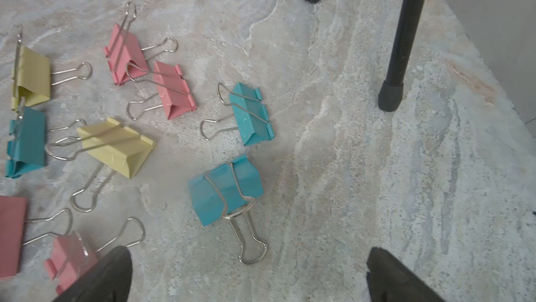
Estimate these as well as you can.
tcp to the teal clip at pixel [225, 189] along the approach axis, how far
7.2 centimeters.
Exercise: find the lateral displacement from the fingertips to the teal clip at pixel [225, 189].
Left 1.7 centimeters.
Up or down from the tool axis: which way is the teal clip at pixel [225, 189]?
Down.
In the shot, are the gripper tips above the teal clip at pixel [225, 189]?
No.
